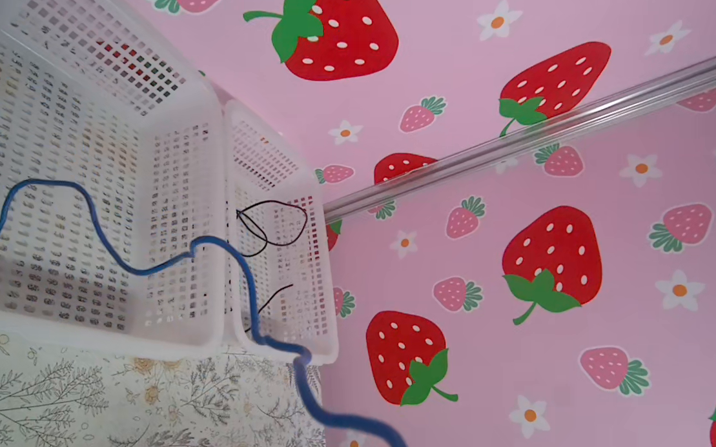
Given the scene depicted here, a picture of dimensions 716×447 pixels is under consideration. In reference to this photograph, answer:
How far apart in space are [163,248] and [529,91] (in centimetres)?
65.6

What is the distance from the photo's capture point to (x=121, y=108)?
561 millimetres

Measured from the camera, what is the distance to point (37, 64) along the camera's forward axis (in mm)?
475

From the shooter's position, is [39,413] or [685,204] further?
[685,204]

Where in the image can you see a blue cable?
(254, 304)

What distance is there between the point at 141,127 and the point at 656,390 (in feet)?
2.736

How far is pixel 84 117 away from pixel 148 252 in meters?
0.162

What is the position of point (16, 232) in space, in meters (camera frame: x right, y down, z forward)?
(-0.321, 0.009, 0.402)

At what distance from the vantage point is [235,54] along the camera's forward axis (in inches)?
25.25

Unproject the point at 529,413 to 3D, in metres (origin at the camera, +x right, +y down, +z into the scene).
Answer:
(0.290, 0.304, 0.718)

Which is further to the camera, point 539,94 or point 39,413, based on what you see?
point 539,94

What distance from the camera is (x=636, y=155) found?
0.791 m

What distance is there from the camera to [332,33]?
64.0cm

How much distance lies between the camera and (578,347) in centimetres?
72.2

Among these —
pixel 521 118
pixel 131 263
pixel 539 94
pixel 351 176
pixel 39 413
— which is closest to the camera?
pixel 39 413

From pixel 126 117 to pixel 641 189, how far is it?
2.701 feet

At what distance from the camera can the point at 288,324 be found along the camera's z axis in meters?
0.742

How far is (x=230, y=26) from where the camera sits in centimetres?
60.4
